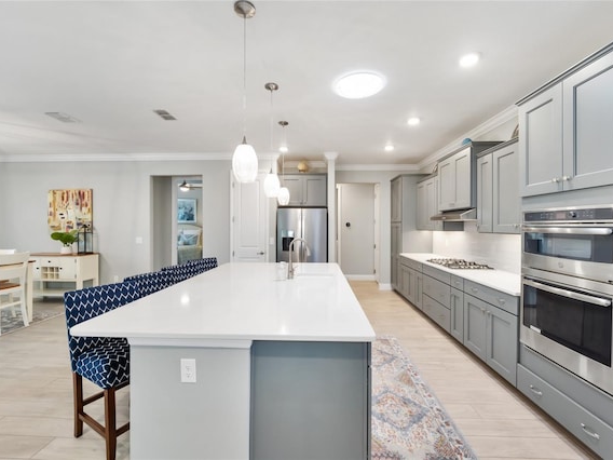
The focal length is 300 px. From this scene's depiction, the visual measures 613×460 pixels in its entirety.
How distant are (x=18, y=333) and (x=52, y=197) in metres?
2.88

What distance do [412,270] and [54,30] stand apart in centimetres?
475

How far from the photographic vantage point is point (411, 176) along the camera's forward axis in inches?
212

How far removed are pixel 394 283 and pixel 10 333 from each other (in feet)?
19.0

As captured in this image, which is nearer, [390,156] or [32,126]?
[32,126]

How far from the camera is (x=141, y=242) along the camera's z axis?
18.2ft

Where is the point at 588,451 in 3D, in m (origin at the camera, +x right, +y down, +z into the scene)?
(1.62, 1.28, 1.73)

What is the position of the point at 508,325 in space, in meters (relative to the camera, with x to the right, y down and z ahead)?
(1.58, 0.74, 2.34)

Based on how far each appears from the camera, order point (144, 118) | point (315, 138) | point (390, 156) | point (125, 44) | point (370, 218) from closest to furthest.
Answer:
point (125, 44), point (144, 118), point (315, 138), point (390, 156), point (370, 218)

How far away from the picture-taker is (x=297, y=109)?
329 centimetres

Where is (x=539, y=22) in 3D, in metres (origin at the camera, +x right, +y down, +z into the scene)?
(1.44, -1.29, 1.86)

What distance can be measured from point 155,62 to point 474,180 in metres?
3.32

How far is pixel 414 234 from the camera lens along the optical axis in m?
5.43

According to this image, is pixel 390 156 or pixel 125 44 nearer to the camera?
pixel 125 44

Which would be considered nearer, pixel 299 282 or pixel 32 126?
pixel 299 282

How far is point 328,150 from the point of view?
198 inches

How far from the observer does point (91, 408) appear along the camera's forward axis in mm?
2185

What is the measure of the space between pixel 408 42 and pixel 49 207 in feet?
21.4

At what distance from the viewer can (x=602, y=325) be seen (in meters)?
1.56

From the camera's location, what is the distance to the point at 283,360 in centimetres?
135

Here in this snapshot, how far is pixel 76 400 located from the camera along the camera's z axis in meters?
1.83

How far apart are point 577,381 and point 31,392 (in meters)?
3.77

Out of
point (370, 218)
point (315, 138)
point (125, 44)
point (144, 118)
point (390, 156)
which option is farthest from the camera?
point (370, 218)
